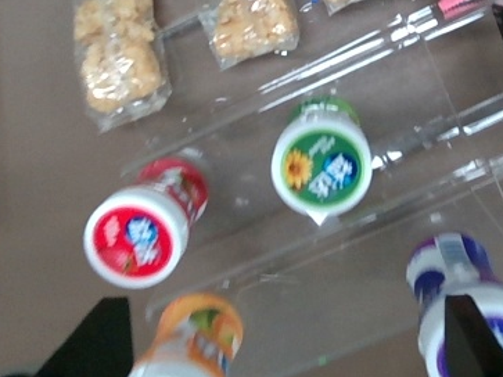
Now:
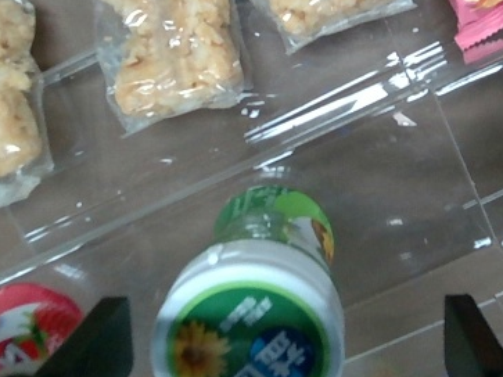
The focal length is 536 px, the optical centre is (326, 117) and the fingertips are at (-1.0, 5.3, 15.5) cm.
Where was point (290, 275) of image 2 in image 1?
[344, 126]
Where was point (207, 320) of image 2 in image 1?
[302, 149]
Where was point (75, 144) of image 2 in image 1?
[178, 80]
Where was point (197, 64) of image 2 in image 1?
[270, 22]
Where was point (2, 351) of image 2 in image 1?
[172, 188]
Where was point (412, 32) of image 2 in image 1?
[411, 0]
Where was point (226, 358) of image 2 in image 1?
[311, 170]
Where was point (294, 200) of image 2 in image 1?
[338, 101]
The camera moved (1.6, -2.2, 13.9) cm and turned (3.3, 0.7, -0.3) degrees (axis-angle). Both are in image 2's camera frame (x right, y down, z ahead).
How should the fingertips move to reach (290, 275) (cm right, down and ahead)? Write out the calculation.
Same point in image 1: (344, 126)
Lens distortion: small
With the camera's turn undone = (344, 126) rotated by (-3.3, -0.7, 0.3) degrees = (337, 157)
Shift in y = 157 − 275 = -118 px
Pixels from centre = 157 − 117 = 40 px
Depth = (focal length × move down − pixels from centre × move ahead) / shift = (536 × (-2.2) − 40 × 13.9) / (-118) = (-1179.2 − 556) / (-118) = -1735.2 / (-118) = 14.7 cm
Right of the camera = (x − centre x) × depth / focal length = (290 − 326) × 14.7 / 536 = -1.0 cm
Down from the camera = (y − centre y) × depth / focal length = (275 − 117) × 14.7 / 536 = 4.3 cm
From the fingertips = (right, down, depth) − fingertips = (-1.0, 4.3, 14.7) − (-1.0, 5.3, 15.5) = (0.0, -1.0, -0.8) cm
Is that point where the fingertips would close? maybe
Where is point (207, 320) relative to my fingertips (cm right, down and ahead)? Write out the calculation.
Same point in image 1: (302, 149)
Lens distortion: small
With the camera's turn undone = (302, 149) rotated by (-3.3, -0.7, 0.3) degrees = (295, 180)
Shift in y = 180 − 320 = -140 px
Pixels from centre = 180 − 117 = 63 px
Depth = (focal length × move down − pixels from centre × move ahead) / shift = (536 × (-2.2) − 63 × 13.9) / (-140) = (-1179.2 − 875.7) / (-140) = -2054.9 / (-140) = 14.7 cm
Right of the camera = (x − centre x) × depth / focal length = (207 − 326) × 14.7 / 536 = -3.3 cm
Down from the camera = (y − centre y) × depth / focal length = (320 − 117) × 14.7 / 536 = 5.6 cm
From the fingertips = (right, down, depth) − fingertips = (-3.3, 5.6, 14.7) − (-1.0, 5.3, 15.5) = (-2.3, 0.3, -0.8) cm
Is that point where the fingertips would close? maybe
